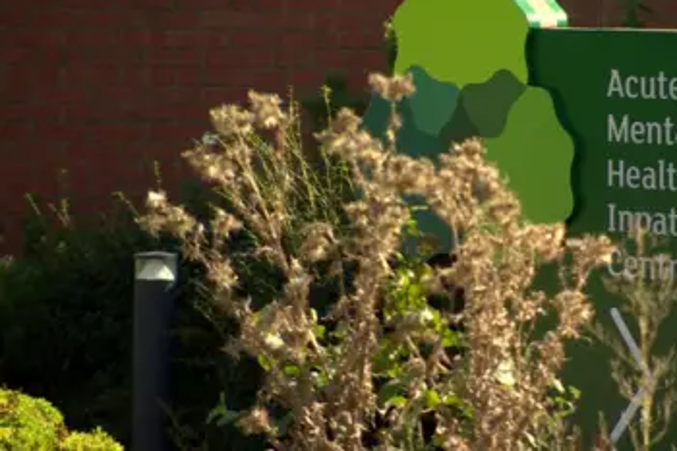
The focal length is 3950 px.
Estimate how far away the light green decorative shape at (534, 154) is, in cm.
1136.3
